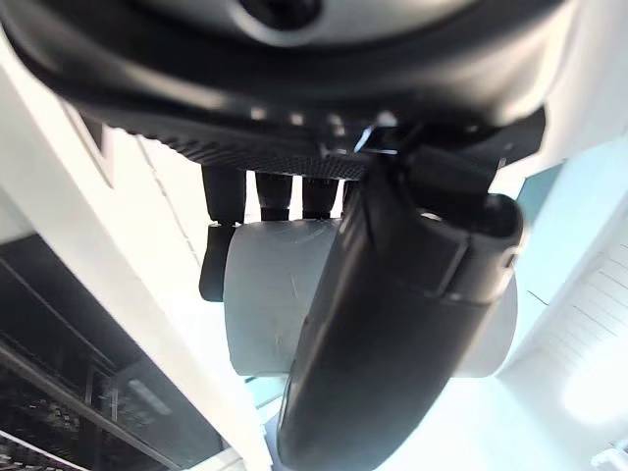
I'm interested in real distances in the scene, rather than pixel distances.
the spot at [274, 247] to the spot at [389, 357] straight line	6.9 centimeters
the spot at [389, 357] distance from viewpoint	6.1 centimeters
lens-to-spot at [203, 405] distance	42.7 centimeters
